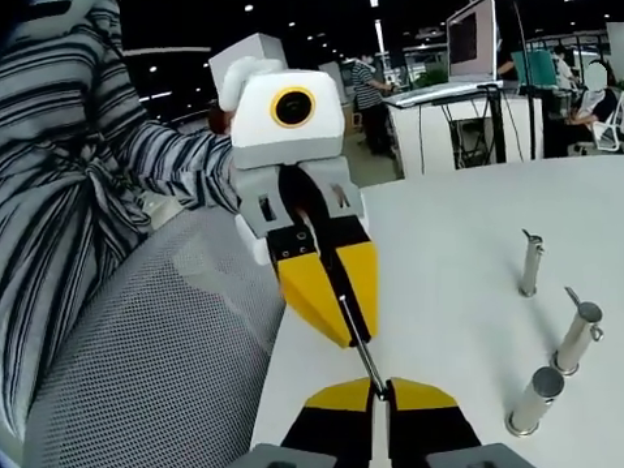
How far apart are point <467, 159> and the thin cotter pin near <354, 333> in real space, point to point?
=> around 259.0 cm
Relative to the camera, is point <546, 78> farther off than point <467, 159>? (Y/N)
=> N
Depth of the thin cotter pin near <354, 333> from the viewer?
=> around 11.3 cm
Could you estimate how far point <473, 58> is from the camera?
=> around 51.6 cm
please estimate depth for point <595, 296>
=> around 15.2 cm
What's the distance to point <464, 157> from the camera position?
=> around 218.0 cm
